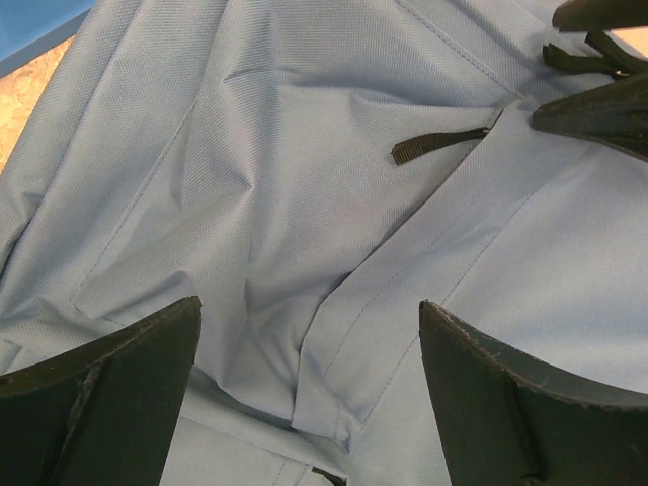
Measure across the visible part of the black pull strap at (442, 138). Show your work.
Physical span ≈ 4.1 cm
Opposite edges: (393, 155), (475, 128)
Span in the image = √((475 − 393)² + (155 − 128)²) = 86 px
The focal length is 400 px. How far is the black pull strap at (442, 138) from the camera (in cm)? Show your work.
Distance = focal length × physical span / span in the image = 400 × 4.1 / 86 = 19.1 cm
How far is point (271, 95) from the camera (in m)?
0.20
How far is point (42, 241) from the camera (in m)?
0.19
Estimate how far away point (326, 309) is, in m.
0.23
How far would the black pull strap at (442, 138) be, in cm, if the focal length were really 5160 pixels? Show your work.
Distance = focal length × physical span / span in the image = 5160 × 4.1 / 86 = 246.0 cm
